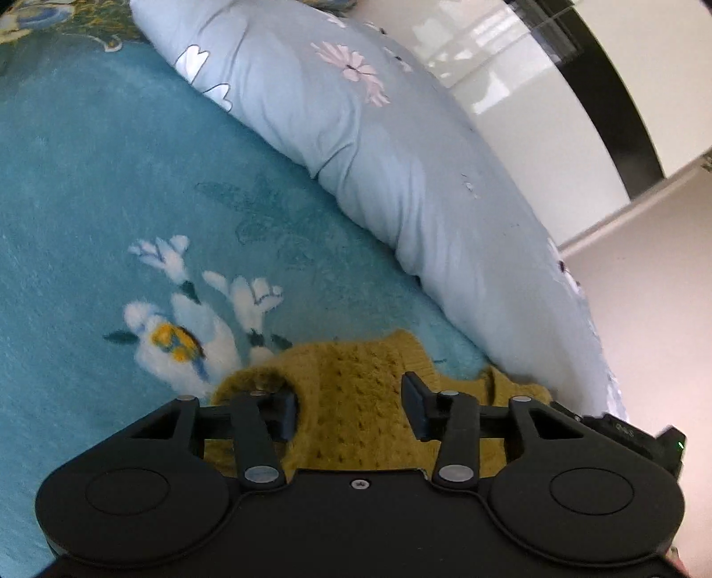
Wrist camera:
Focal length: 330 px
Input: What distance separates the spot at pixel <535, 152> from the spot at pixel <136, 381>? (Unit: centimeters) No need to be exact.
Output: They're about 167 centimeters apart.
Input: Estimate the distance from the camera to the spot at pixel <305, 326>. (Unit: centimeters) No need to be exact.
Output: Approximately 20 centimeters.
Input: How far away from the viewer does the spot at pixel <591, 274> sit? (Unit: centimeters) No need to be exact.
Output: 258 centimeters or so.
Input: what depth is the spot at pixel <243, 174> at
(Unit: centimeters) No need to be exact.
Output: 23 centimeters or so.
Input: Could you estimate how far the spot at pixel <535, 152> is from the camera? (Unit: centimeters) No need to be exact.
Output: It's roughly 131 centimeters from the lens.
